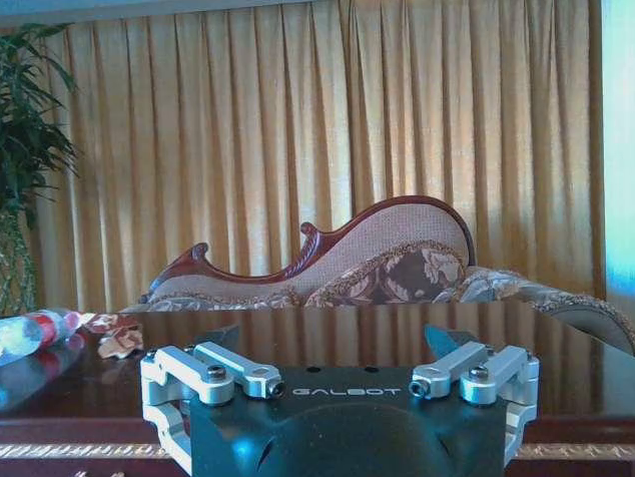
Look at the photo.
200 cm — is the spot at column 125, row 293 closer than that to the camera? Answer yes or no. no
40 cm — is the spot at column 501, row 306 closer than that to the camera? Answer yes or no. no
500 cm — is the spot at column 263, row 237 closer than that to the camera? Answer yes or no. yes
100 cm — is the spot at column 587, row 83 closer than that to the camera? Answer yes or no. no
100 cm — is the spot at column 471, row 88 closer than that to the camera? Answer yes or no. no
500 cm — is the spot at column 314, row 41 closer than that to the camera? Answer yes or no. yes
